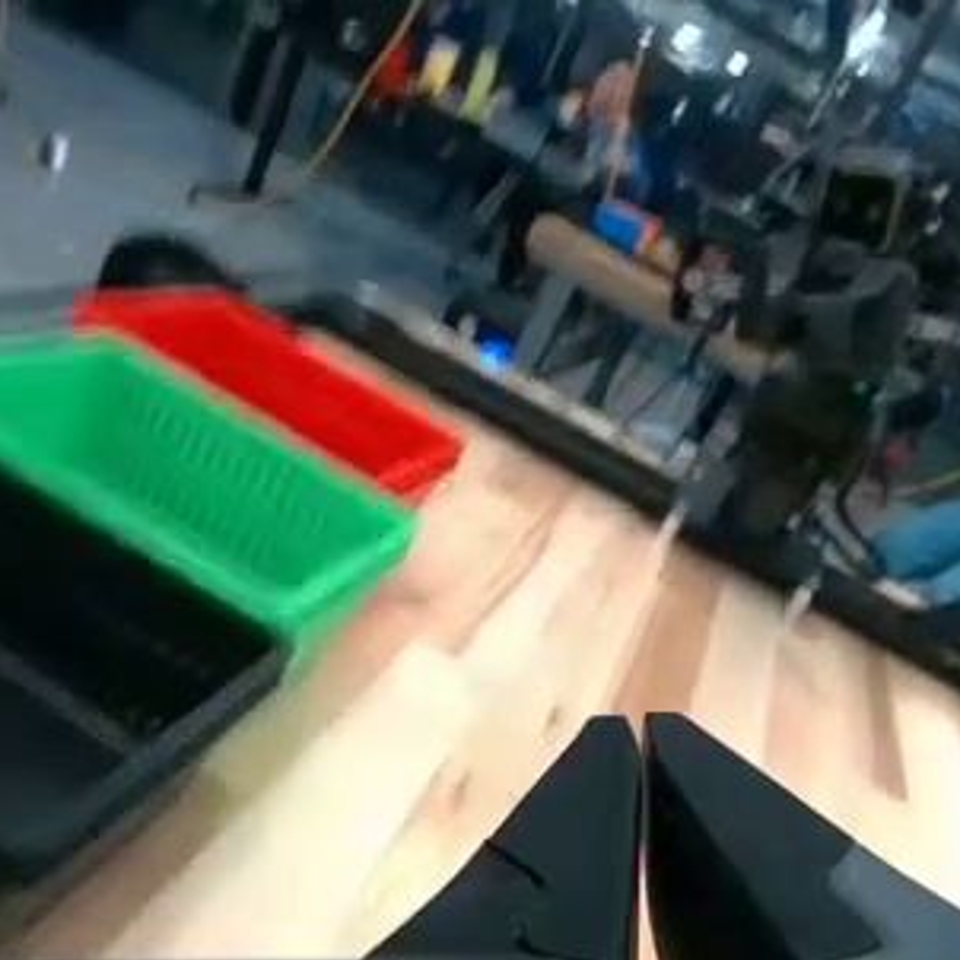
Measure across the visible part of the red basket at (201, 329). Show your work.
Physical size ≈ 17.8 cm
Opposite edges: (122, 292), (453, 469)
Size in pixels = sqrt((453 - 122)^2 + (469 - 292)^2) = 375 px
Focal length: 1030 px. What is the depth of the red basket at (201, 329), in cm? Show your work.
Distance = focal length * physical size / size in pixels = 1030 * 17.8 / 375 = 48.9 cm
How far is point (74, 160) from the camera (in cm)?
402.6
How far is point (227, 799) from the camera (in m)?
0.327
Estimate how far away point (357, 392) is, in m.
0.509
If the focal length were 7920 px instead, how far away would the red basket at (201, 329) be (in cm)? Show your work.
Distance = focal length * physical size / size in pixels = 7920 * 17.8 / 375 = 375.9 cm
